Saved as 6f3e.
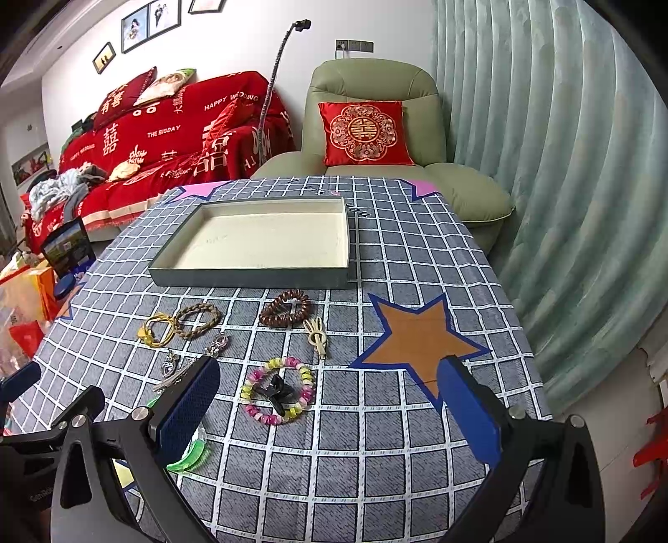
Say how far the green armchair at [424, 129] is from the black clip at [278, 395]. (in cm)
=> Close to 134.8 centimeters.
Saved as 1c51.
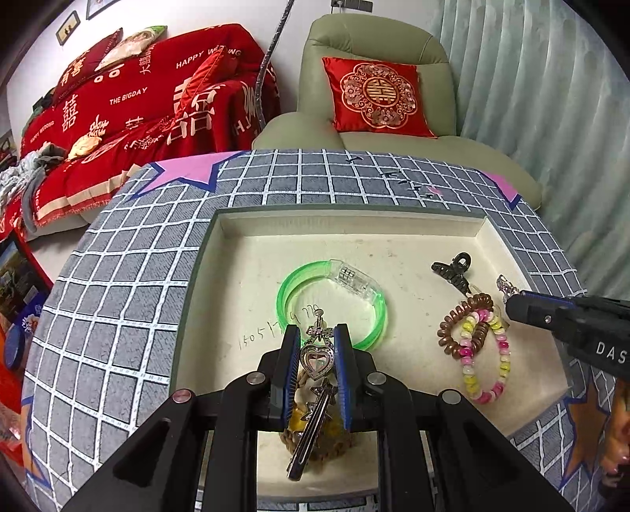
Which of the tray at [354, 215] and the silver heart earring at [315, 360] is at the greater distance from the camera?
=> That would be the tray.
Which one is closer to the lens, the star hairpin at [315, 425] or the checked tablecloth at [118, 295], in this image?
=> It's the star hairpin.
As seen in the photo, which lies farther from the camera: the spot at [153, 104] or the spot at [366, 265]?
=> Probably the spot at [153, 104].
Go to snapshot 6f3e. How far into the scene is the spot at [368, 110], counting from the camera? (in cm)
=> Somewhere near 98.9 centimeters.
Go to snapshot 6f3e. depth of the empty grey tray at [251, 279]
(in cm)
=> Approximately 31.1 centimeters.
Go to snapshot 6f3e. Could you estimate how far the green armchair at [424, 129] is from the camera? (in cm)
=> Depth: 106.4 centimeters.
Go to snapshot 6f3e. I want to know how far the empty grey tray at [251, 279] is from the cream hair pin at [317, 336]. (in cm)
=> Roughly 11.4 centimeters.
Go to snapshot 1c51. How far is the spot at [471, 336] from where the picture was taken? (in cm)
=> 14.2 centimeters from the camera.
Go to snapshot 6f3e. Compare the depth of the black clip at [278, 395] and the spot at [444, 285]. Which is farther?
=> The spot at [444, 285] is the farther one.
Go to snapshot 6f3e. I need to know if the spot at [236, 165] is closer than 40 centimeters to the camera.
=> No.
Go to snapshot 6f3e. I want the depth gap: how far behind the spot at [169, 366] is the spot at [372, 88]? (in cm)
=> Roughly 79.8 centimeters farther from the camera.
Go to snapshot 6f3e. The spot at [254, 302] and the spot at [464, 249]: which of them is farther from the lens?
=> Farther: the spot at [464, 249]
